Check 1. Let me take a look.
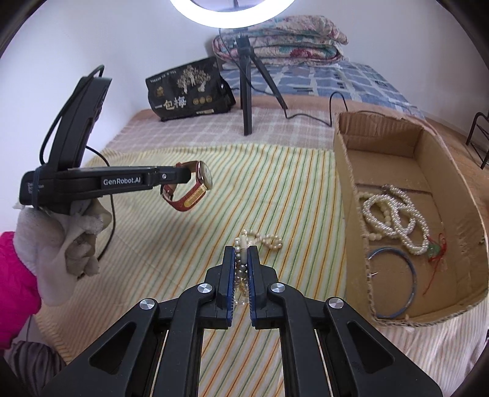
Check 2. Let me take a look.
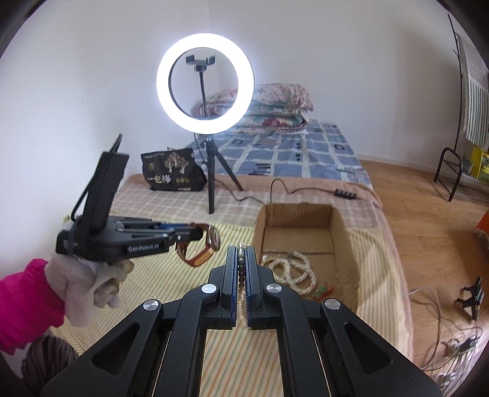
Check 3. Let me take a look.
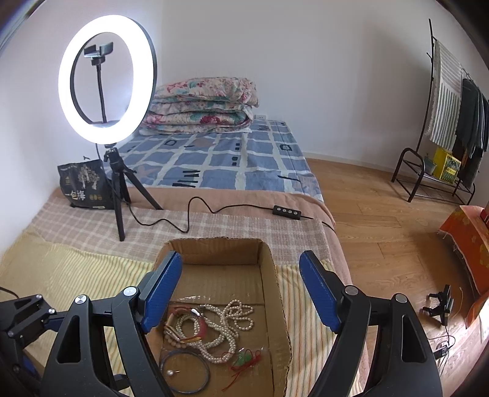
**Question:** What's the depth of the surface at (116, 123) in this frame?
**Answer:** ~26 centimetres.

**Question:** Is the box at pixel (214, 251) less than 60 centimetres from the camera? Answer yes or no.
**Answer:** Yes.

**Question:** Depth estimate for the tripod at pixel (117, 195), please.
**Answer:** ~34 centimetres.

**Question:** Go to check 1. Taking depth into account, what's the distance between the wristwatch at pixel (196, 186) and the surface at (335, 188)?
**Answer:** ~16 centimetres.

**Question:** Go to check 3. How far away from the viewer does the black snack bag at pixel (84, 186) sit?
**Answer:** ~40 centimetres.

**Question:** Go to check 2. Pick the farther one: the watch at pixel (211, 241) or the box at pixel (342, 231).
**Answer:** The box.

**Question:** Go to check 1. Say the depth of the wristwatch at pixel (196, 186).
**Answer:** ~18 centimetres.

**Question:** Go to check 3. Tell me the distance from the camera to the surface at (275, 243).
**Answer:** ~37 centimetres.

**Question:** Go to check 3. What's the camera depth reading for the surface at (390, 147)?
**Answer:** ~132 centimetres.

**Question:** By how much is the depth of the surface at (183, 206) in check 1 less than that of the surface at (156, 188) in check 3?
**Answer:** 35 centimetres.

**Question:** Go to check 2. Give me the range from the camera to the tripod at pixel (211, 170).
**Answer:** ~49 centimetres.

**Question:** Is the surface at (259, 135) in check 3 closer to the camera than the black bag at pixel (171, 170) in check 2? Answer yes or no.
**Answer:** No.

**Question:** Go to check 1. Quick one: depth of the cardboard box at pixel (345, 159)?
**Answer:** ~15 centimetres.

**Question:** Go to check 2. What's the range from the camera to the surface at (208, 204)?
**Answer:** ~55 centimetres.

